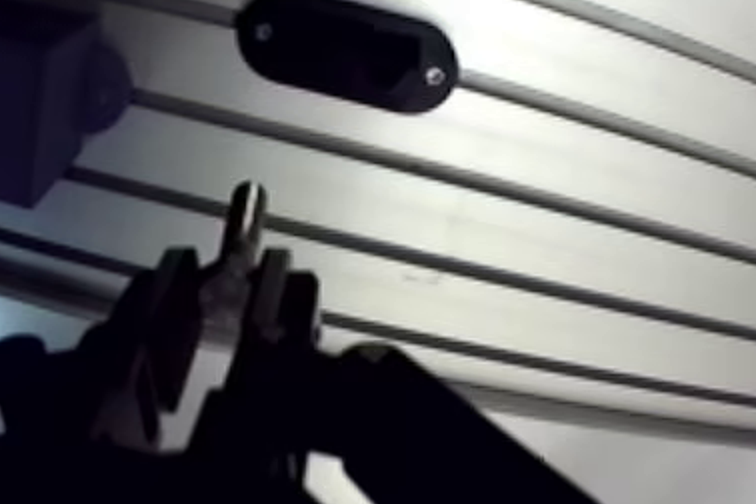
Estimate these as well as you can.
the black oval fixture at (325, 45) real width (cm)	4.2
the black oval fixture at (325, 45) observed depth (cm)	34.4
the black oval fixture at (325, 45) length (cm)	10.6
